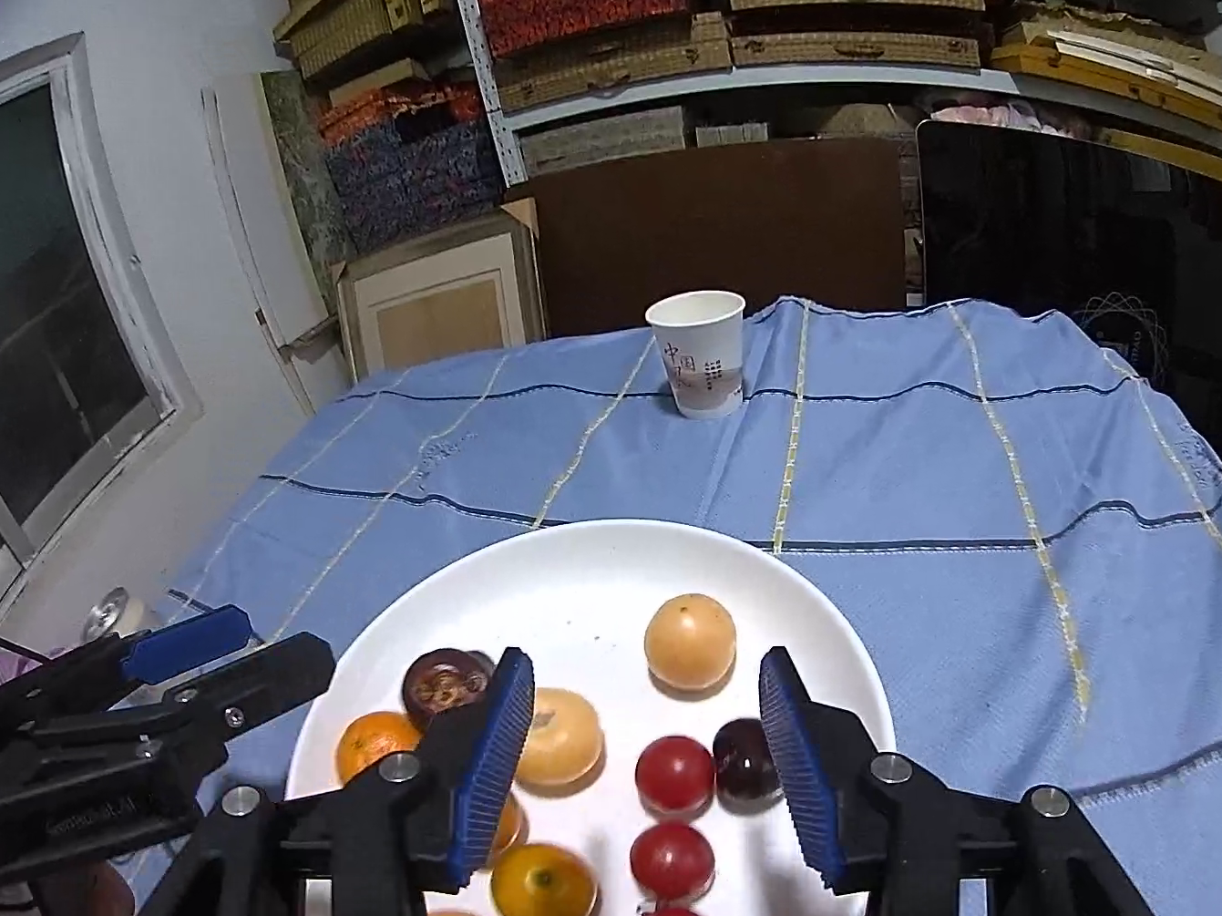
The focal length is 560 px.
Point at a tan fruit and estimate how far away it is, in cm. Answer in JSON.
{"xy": [689, 642], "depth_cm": 22.3}
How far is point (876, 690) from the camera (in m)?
0.189
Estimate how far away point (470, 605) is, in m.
0.283
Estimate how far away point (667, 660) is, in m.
0.226
